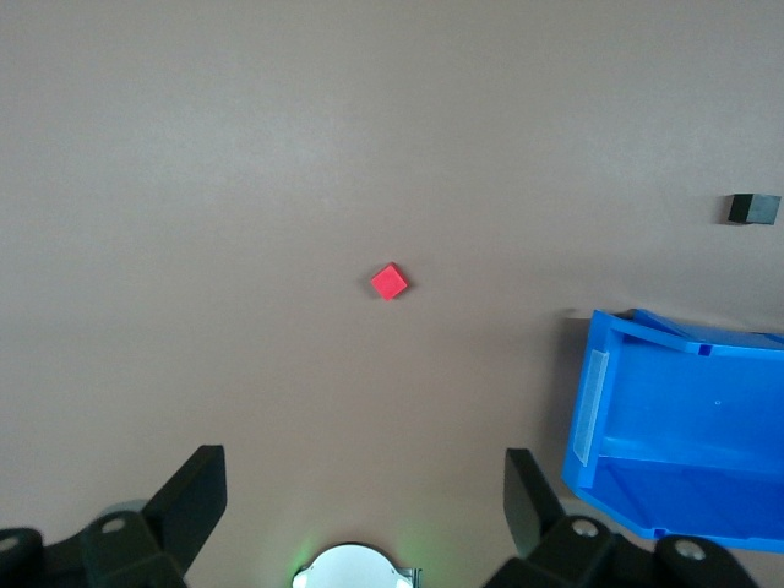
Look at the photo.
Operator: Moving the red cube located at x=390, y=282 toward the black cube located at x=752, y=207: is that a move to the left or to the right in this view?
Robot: Right.
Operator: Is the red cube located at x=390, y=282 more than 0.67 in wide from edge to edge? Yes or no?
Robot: Yes.
